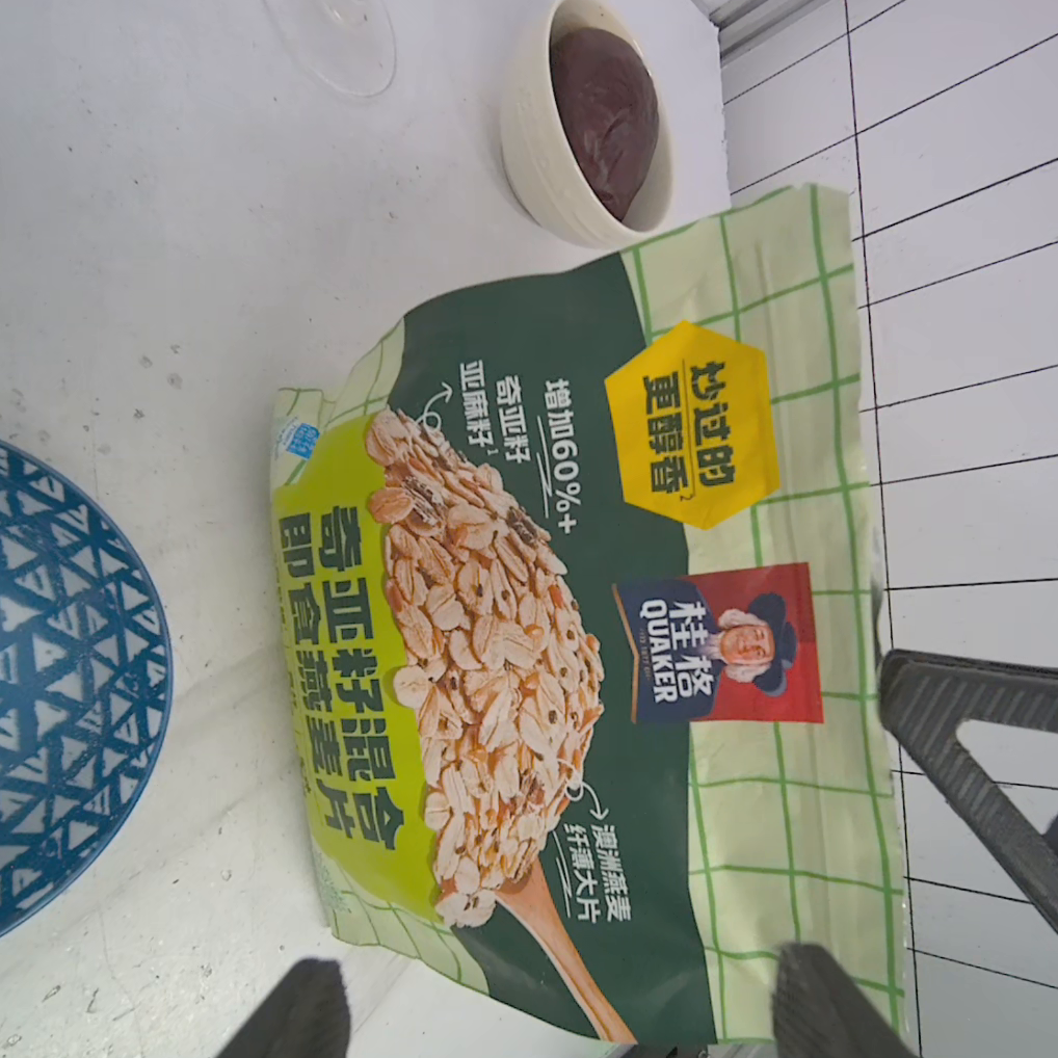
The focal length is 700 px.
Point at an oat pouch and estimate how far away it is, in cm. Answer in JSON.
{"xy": [572, 500], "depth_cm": 19.4}
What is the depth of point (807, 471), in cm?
16.7
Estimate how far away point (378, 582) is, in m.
0.21
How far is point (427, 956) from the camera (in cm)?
24.5
